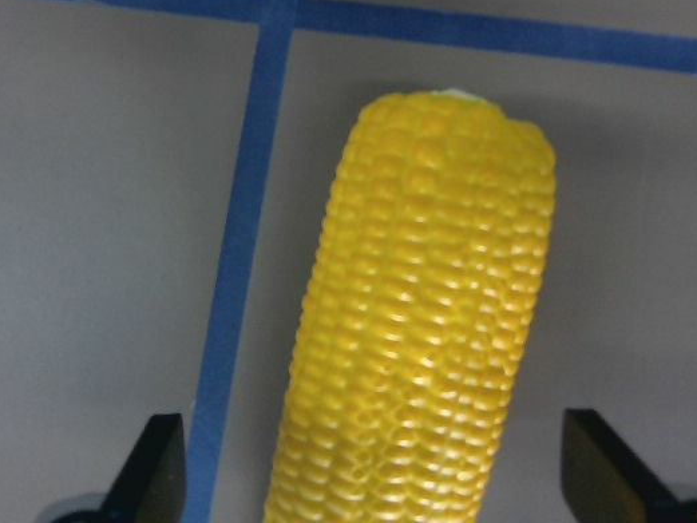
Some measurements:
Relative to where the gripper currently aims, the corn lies 1.0 cm right and 4.5 cm up.
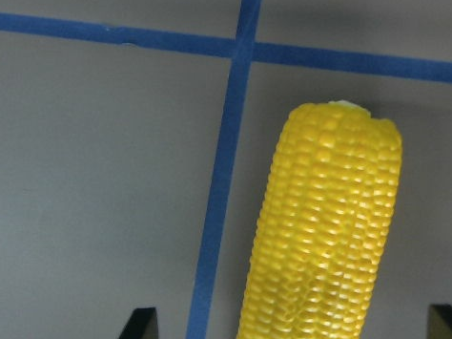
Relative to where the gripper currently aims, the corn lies 1.4 cm right and 3.8 cm up.
